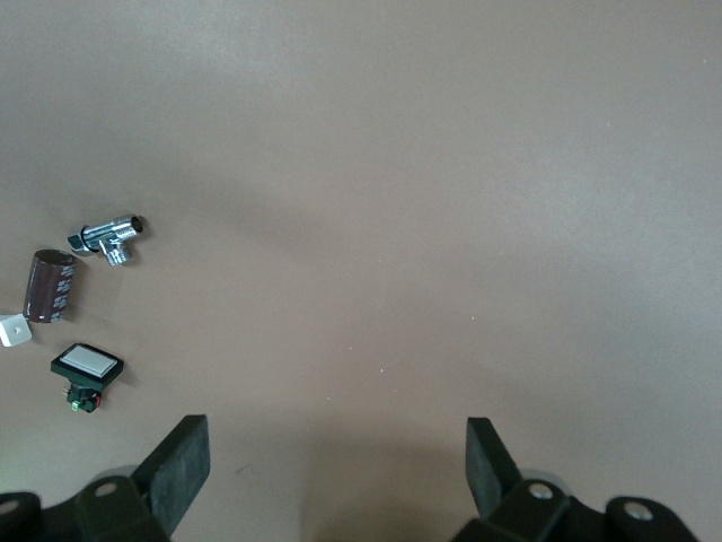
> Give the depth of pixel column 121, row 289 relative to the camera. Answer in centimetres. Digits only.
39.9
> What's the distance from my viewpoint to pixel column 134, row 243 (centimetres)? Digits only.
38.6
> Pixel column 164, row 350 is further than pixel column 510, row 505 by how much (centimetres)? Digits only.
31.4
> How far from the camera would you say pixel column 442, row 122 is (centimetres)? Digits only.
34.3
